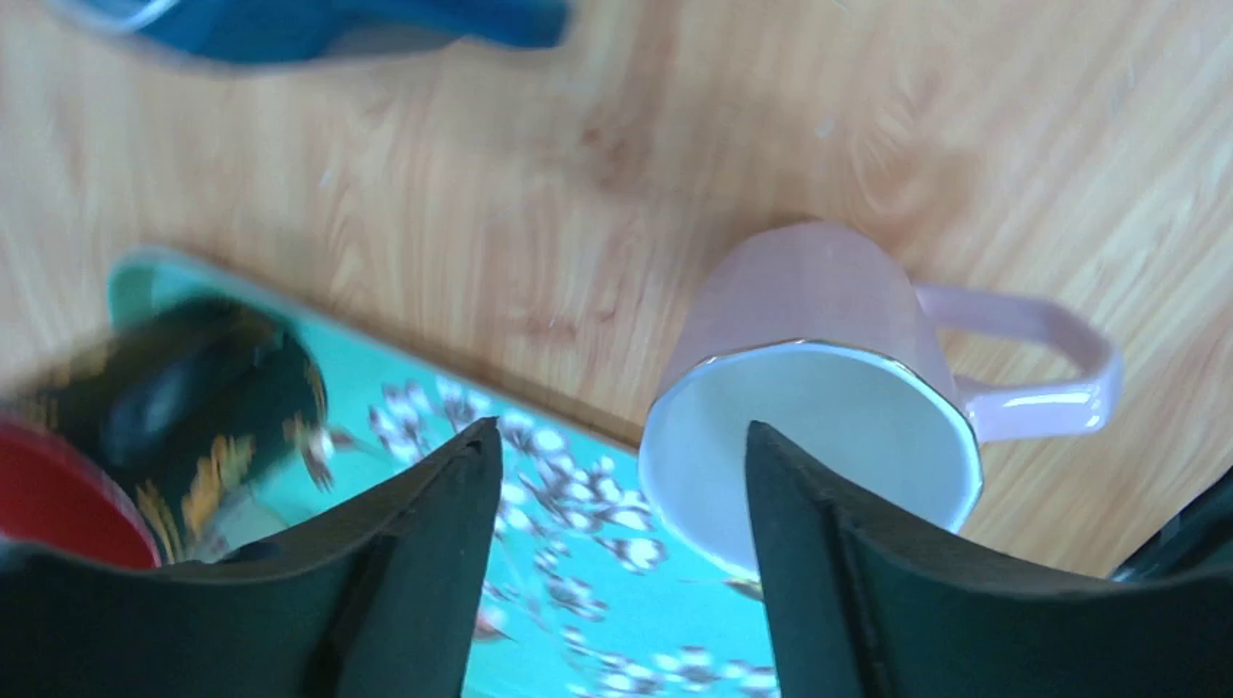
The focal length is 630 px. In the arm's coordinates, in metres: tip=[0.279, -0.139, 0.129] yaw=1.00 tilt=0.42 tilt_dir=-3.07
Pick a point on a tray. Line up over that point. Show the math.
Tray: pixel (618, 618)
Spot straight below the gripper: (705, 242)
Offset right in the picture: about -0.034 m
Offset up in the picture: about -0.247 m
Picture right, in the arm's axes = (cos(yaw), sin(yaw)) = (cos(1.00), sin(1.00)) = (0.540, 0.841)
Picture up, in the arm's axes = (-sin(yaw), cos(yaw)) = (-0.841, 0.540)
Move = offset right * picture right + offset up * picture up = -0.034 * (0.540, 0.841) + (-0.247) * (-0.841, 0.540) = (0.189, -0.162) m
Target = tip + move = (0.279, -0.139) + (0.189, -0.162) = (0.468, -0.301) m
Distance to move = sqrt(0.189^2 + (-0.162)^2) = 0.249 m
Lined up to begin with (within 0.02 m)? 0.249 >= 0.02, so no
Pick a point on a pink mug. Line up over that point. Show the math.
Pink mug: pixel (858, 320)
Spot straight below the gripper: (705, 242)
Offset right in the picture: about 0.050 m
Offset up in the picture: about 0.024 m, ignoring height (the point only appears below the landing spot because of the viewpoint)
Picture right, in the arm's axes = (cos(yaw), sin(yaw)) = (cos(1.00), sin(1.00)) = (0.540, 0.841)
Picture up, in the arm's axes = (-sin(yaw), cos(yaw)) = (-0.841, 0.540)
Move = offset right * picture right + offset up * picture up = 0.050 * (0.540, 0.841) + 0.024 * (-0.841, 0.540) = (0.007, 0.055) m
Target = tip + move = (0.279, -0.139) + (0.007, 0.055) = (0.286, -0.084) m
Distance to move = sqrt(0.007^2 + 0.055^2) = 0.055 m
Lined up to begin with (within 0.02 m)? 0.055 >= 0.02, so no
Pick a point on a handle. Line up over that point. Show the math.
Handle: pixel (1034, 410)
Spot straight below the gripper: (705, 242)
Offset right in the picture: about 0.096 m
Offset up in the picture: about 0.004 m
Picture right, in the arm's axes = (cos(yaw), sin(yaw)) = (cos(1.00), sin(1.00)) = (0.540, 0.841)
Picture up, in the arm's axes = (-sin(yaw), cos(yaw)) = (-0.841, 0.540)
Move = offset right * picture right + offset up * picture up = 0.096 * (0.540, 0.841) + 0.004 * (-0.841, 0.540) = (0.048, 0.083) m
Target = tip + move = (0.279, -0.139) + (0.048, 0.083) = (0.327, -0.056) m
Distance to move = sqrt(0.048^2 + 0.083^2) = 0.096 m
Lined up to begin with (within 0.02 m)? 0.096 >= 0.02, so no
